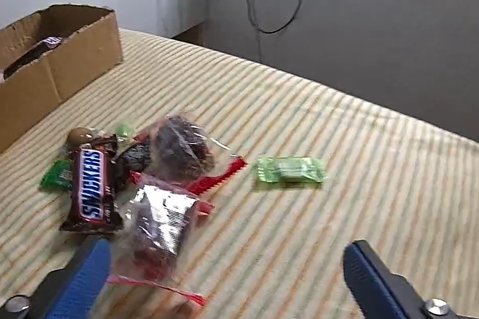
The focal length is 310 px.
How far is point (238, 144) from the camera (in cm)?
24.1
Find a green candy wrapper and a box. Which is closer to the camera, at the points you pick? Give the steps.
Green candy wrapper: pixel (290, 168), depth: about 21.8 cm
Box: pixel (39, 87), depth: about 25.1 cm
Depths: 21.8 < 25.1
Answer: green candy wrapper
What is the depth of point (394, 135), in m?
0.242
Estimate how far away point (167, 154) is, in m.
0.200
